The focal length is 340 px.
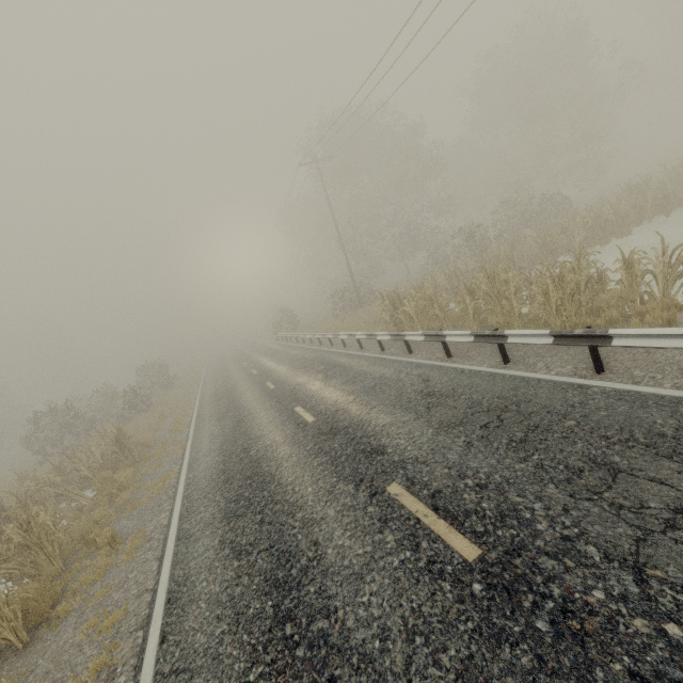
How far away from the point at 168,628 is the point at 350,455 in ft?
11.5

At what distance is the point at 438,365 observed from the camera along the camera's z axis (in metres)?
9.15

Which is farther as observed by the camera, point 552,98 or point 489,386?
point 552,98

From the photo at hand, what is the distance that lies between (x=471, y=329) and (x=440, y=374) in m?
2.46

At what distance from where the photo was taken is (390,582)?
11.9 feet

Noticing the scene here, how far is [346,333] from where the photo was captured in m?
15.4

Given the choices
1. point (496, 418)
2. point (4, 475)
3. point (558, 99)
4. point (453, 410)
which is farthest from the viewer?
point (558, 99)

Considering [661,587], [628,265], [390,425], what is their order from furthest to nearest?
1. [628,265]
2. [390,425]
3. [661,587]

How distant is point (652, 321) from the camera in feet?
21.0

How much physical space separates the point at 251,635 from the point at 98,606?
4.00 metres

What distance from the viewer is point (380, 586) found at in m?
3.62

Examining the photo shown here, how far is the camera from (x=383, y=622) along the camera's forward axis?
325cm

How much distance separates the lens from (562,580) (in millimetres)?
2926

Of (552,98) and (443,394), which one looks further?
(552,98)

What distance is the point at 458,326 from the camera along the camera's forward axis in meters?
12.1

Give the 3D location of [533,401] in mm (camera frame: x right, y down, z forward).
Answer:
(3182, 1001, 5672)

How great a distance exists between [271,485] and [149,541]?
3048 millimetres

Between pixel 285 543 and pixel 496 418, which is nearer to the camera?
pixel 285 543

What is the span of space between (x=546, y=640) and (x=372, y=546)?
6.47ft

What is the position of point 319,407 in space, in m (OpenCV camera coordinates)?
(-0.62, 1.86, 9.68)

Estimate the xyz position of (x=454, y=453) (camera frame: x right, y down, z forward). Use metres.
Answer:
(1.71, 1.70, 5.19)

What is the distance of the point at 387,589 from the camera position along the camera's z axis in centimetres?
354
